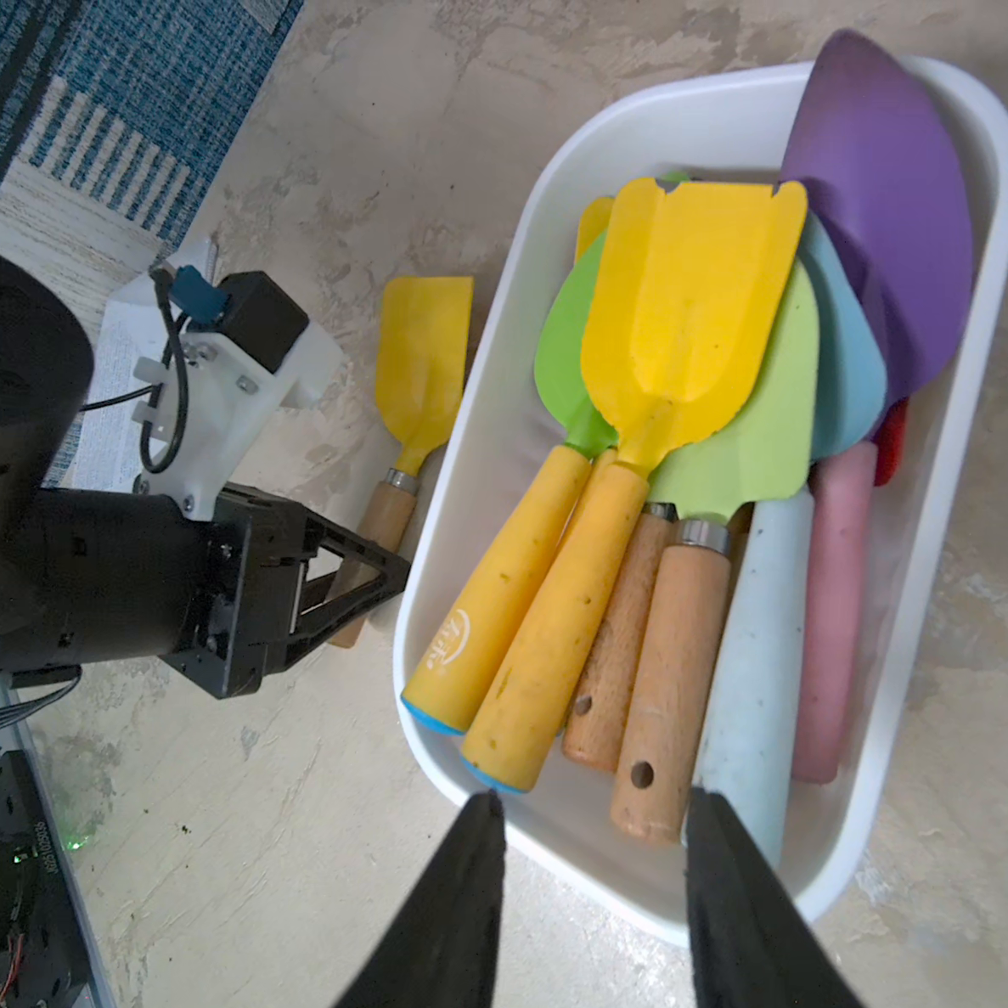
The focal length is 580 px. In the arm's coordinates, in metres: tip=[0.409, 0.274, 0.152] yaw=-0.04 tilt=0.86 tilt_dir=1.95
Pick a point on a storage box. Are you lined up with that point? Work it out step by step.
Storage box: pixel (711, 129)
Where the gripper would land if lowered vertically: (707, 779)
Error right in the picture: about 0.014 m
Error up in the picture: about 0.208 m
Picture right, in the arm's axes = (cos(yaw), sin(yaw)) = (cos(-0.04), sin(-0.04)) = (0.999, -0.040)
Picture up, in the arm's axes = (-sin(yaw), cos(yaw)) = (0.040, 0.999)
Move = error right * picture right + error up * picture up = 0.014 * (0.999, -0.040) + 0.208 * (0.040, 0.999) = (0.022, 0.207) m
Target = tip + move = (0.409, 0.274) + (0.022, 0.207) = (0.431, 0.481) m
Length of the move = sqrt(0.022^2 + 0.207^2) = 0.208 m
Lined up (within 0.02 m)? 0.208 >= 0.02, so no
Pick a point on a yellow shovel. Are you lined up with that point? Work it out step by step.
Yellow shovel: pixel (427, 302)
Where the gripper would land if lowered vertically: (707, 779)
Error right in the picture: about -0.153 m
Error up in the picture: about 0.211 m
Picture right, in the arm's axes = (cos(yaw), sin(yaw)) = (cos(-0.04), sin(-0.04)) = (0.999, -0.040)
Picture up, in the arm's axes = (-sin(yaw), cos(yaw)) = (0.040, 0.999)
Move = error right * picture right + error up * picture up = -0.153 * (0.999, -0.040) + 0.211 * (0.040, 0.999) = (-0.144, 0.217) m
Target = tip + move = (0.409, 0.274) + (-0.144, 0.217) = (0.265, 0.491) m
Length of the move = sqrt((-0.144)^2 + 0.217^2) = 0.260 m
Lined up (within 0.02 m)? 0.260 >= 0.02, so no
